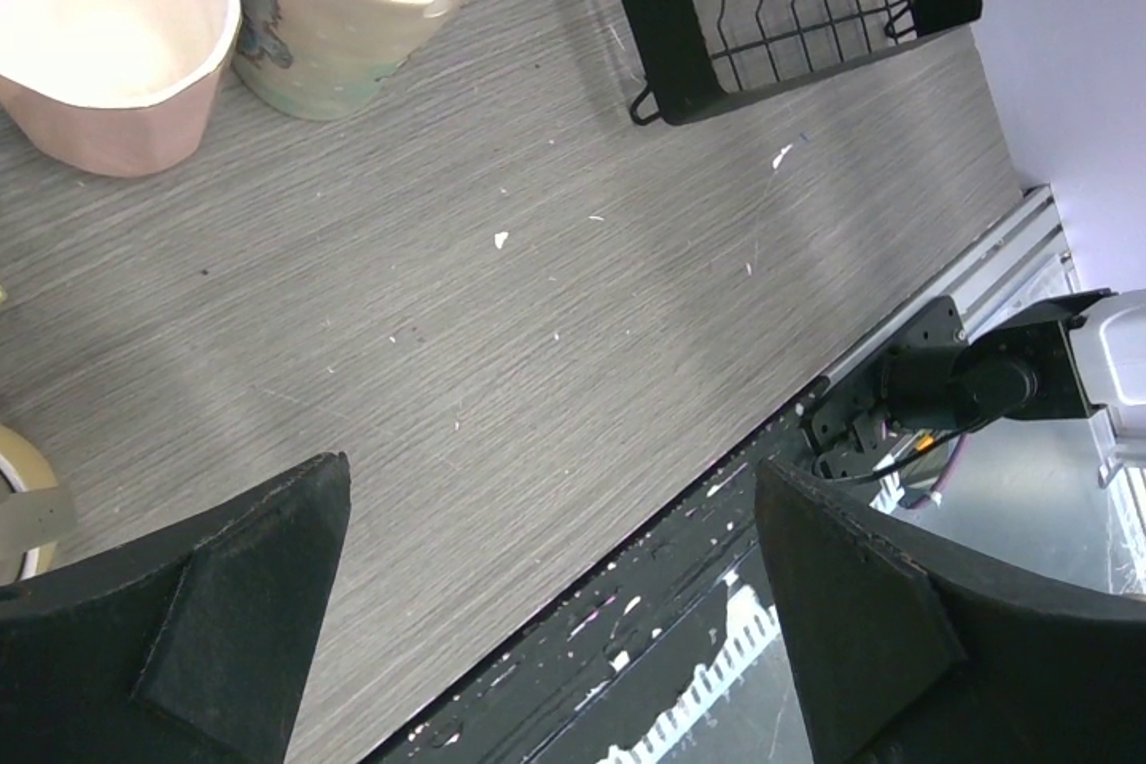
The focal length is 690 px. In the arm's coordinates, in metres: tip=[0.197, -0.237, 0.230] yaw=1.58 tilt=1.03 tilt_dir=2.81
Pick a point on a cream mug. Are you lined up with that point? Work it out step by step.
Cream mug: pixel (99, 70)
Where the gripper would land if it went straight down: (337, 448)
Offset right in the image ≈ -0.104 m
Offset up in the image ≈ 0.155 m
Image right, in the arm's axes = (cos(yaw), sin(yaw)) = (cos(1.58), sin(1.58)) = (-0.009, 1.000)
Image up, in the arm's axes = (-sin(yaw), cos(yaw)) = (-1.000, -0.009)
Move = offset right × image right + offset up × image up = -0.104 × (-0.009, 1.000) + 0.155 × (-1.000, -0.009) = (-0.154, -0.105) m
New position = tip + move = (0.197, -0.237) + (-0.154, -0.105) = (0.043, -0.342) m
Distance to move = √((-0.154)² + (-0.105)²) = 0.186 m
Lined up (within 0.02 m)? 0.186 ≥ 0.02, so no
